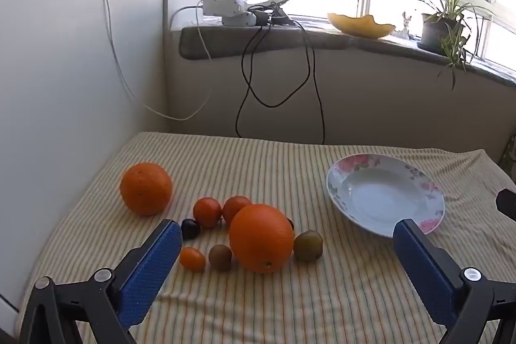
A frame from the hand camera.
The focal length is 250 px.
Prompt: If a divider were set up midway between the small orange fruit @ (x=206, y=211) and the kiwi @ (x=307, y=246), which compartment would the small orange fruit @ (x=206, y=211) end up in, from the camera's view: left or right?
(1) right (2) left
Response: (2)

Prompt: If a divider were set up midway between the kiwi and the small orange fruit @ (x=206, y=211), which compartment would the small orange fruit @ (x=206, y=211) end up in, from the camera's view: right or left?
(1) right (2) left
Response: (2)

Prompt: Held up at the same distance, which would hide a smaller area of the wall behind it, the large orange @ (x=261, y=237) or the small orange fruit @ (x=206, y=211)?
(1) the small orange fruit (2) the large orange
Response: (1)

